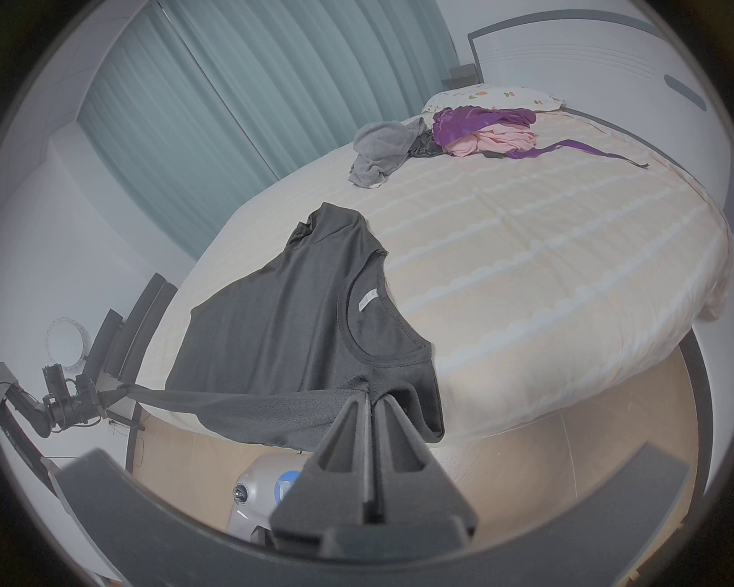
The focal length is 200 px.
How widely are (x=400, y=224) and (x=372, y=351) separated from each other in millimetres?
217

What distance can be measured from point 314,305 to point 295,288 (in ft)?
0.238

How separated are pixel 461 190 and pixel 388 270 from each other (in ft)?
0.699

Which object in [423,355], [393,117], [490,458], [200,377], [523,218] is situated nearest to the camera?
[423,355]

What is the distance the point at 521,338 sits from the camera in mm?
150

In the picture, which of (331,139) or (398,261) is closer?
(398,261)

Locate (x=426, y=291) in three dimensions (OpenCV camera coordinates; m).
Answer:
(0.071, -0.003, 0.226)

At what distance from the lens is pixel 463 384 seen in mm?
154

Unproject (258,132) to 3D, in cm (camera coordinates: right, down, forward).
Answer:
(-85.4, -126.8, 116.9)

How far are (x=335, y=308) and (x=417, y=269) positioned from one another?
0.392 ft

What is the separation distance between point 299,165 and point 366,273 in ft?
5.408

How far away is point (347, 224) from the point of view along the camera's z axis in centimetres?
37.4

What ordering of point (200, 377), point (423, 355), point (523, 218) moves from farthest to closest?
1. point (200, 377)
2. point (523, 218)
3. point (423, 355)

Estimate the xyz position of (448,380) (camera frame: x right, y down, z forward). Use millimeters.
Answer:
(73, 78, 161)

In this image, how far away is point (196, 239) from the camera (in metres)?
1.892

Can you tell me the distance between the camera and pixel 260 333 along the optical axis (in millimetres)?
295

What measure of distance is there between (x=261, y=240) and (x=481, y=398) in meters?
0.644

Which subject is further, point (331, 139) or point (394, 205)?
point (331, 139)

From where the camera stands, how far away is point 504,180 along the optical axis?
28.4cm

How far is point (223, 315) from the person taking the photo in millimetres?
389

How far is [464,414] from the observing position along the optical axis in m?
0.146

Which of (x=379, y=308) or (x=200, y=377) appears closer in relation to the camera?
(x=379, y=308)

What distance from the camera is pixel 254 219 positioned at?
78.8cm
